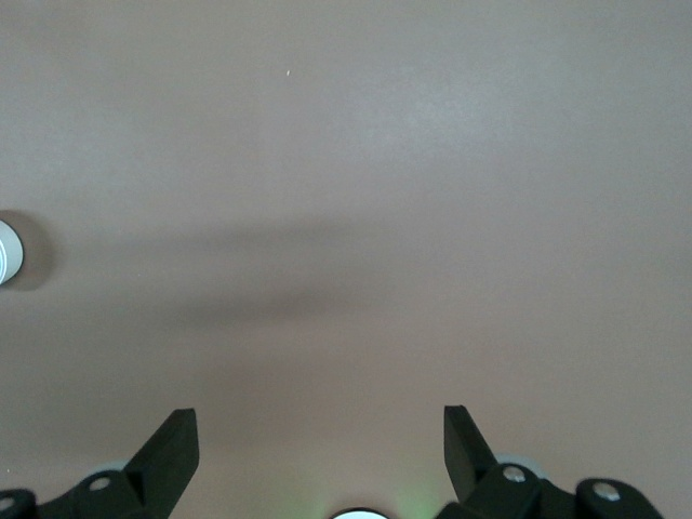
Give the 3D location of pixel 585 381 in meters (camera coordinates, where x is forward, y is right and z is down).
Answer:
(0.627, 0.358, 0.181)

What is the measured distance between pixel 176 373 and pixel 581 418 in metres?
0.632

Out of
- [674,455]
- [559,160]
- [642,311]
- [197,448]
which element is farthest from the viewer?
[674,455]

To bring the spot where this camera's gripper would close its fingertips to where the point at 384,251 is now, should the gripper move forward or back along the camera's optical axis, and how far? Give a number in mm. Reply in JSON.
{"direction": "forward", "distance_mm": 430}

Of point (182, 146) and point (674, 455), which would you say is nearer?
point (182, 146)

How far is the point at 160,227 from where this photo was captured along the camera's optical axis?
0.600 m

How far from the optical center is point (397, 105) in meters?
0.548

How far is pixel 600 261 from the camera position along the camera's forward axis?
58.5cm

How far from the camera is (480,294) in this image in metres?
0.603

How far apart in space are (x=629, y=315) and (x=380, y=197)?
40.1cm

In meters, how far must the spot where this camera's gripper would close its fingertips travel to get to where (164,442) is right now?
0.059

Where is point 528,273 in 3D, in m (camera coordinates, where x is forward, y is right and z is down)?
(0.593, 0.255, 0.017)

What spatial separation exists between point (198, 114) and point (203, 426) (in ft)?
1.575

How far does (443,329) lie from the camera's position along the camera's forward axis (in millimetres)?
617

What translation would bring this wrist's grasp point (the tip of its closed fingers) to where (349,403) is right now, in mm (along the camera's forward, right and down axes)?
(487, 12, 163)

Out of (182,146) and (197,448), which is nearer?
(197,448)

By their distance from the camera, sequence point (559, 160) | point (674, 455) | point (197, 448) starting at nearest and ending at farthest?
point (197, 448) → point (559, 160) → point (674, 455)

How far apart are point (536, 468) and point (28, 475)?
84.8cm

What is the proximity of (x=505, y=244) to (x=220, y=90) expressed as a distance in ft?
1.451

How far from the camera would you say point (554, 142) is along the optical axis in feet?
1.810

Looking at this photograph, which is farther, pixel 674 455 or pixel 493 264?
pixel 674 455

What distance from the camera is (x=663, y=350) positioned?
2.003 ft

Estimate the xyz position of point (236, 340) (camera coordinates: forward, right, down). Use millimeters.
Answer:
(634, -171, 120)

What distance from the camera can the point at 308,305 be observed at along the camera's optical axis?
61.7 centimetres

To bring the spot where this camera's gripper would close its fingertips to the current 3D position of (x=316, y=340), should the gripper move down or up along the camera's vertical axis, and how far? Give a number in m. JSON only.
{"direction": "down", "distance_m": 0.059}

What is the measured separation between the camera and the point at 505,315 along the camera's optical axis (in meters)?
0.609

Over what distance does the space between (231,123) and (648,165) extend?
1.840 feet
